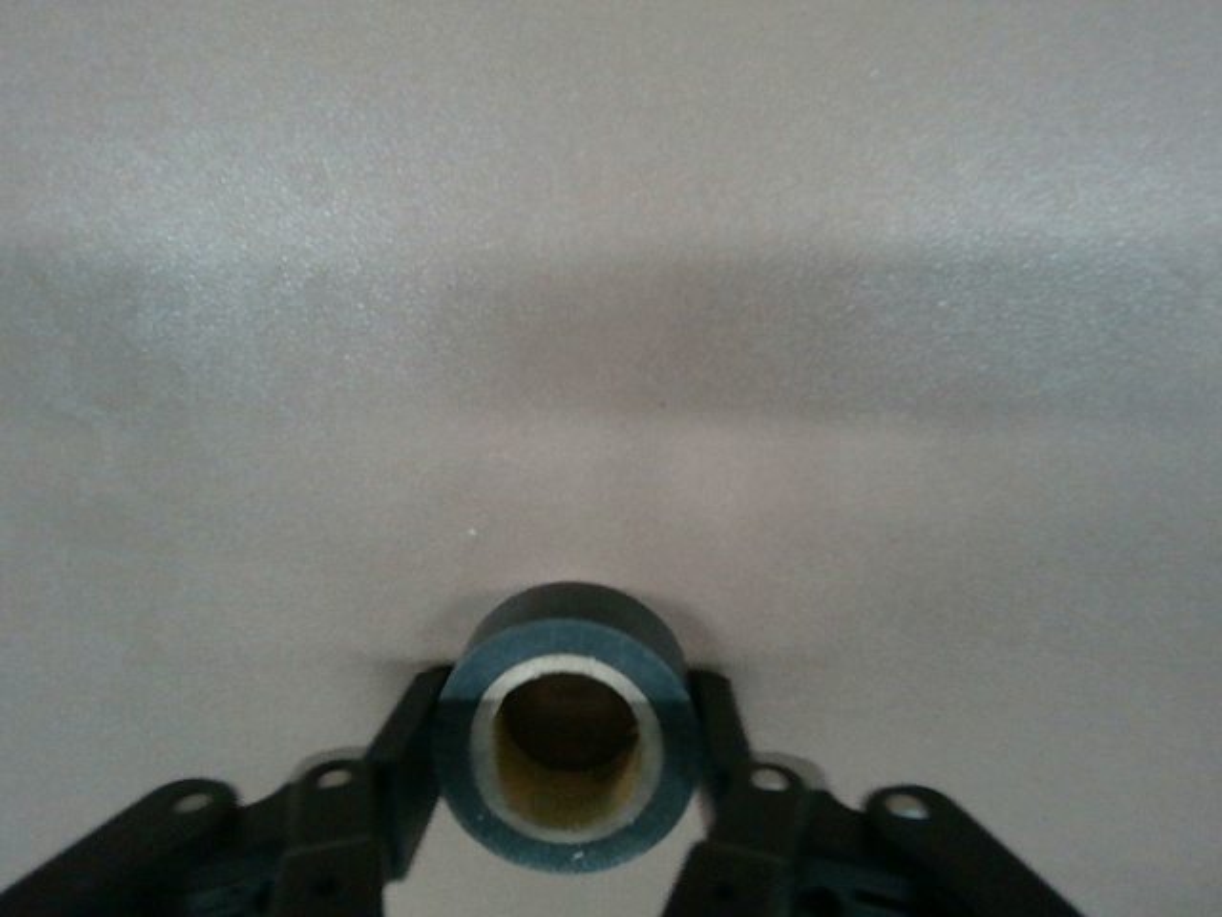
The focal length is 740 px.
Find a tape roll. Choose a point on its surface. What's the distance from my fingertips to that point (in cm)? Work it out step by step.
Where the fingertips would meet: at (570, 746), depth ≈ 16.4 cm
Tape roll: at (566, 763), depth ≈ 15.7 cm
Ahead = object depth - fingertip depth = 15.7 - 16.4 = -0.7 cm
Right of the fingertips ≈ 0.0 cm
Down from the fingertips ≈ 0.1 cm
Straight-line distance = sqrt(ahead^2 + right^2 + down^2) = sqrt((-0.7)^2 + 0.0^2 + 0.1^2) = 0.7 cm
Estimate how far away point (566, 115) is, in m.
0.128
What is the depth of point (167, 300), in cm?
13.6
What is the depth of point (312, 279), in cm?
13.5
